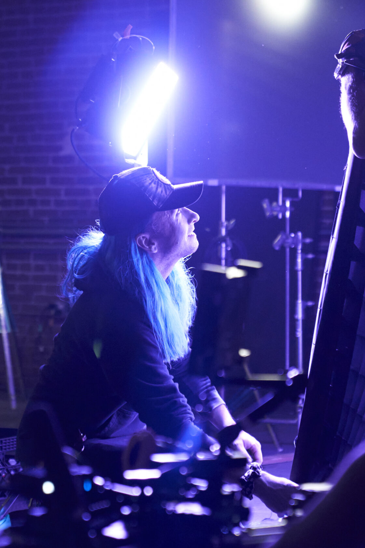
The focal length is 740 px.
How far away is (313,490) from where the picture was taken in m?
0.83

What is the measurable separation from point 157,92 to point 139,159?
277 mm

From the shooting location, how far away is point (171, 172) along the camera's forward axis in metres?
3.12

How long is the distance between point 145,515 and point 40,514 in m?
0.11

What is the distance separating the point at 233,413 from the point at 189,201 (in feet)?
6.11

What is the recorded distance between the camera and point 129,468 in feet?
3.05

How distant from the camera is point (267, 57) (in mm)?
3687

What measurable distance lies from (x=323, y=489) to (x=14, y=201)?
4.77 metres

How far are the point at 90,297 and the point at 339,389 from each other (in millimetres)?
588

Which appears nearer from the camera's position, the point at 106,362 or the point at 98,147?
the point at 106,362

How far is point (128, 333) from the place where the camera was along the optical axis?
5.01 ft

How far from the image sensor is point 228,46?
3.50 metres

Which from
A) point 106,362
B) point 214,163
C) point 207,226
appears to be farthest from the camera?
point 207,226

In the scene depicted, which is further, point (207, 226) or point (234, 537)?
point (207, 226)

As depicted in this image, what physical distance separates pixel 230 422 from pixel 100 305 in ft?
1.31

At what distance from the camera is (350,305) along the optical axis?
5.51ft

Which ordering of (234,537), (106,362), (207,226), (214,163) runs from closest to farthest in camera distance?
1. (234,537)
2. (106,362)
3. (214,163)
4. (207,226)

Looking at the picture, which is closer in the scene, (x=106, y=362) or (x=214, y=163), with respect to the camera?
(x=106, y=362)

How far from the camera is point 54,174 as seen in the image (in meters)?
5.25

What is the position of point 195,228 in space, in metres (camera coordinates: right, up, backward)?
(0.08, 0.29, -4.72)

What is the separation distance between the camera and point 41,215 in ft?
17.3

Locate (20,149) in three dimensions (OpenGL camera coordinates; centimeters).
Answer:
(-116, 89, -532)

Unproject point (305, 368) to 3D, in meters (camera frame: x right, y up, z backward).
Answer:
(0.70, -0.54, -4.22)
